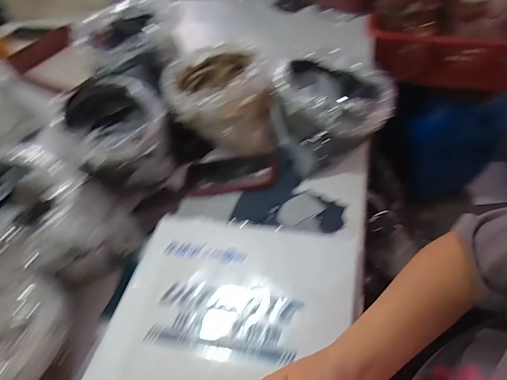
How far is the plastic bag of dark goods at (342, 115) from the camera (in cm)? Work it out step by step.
Edges: (311, 53), (310, 177)
True span ≈ 23.2 cm
Apparent span = sqrt((311 - 310)^2 + (177 - 53)^2) = 124 px
Focal length ≈ 340 px
Distance = focal length * true span / apparent span = 340 * 23.2 / 124 = 63.6 cm
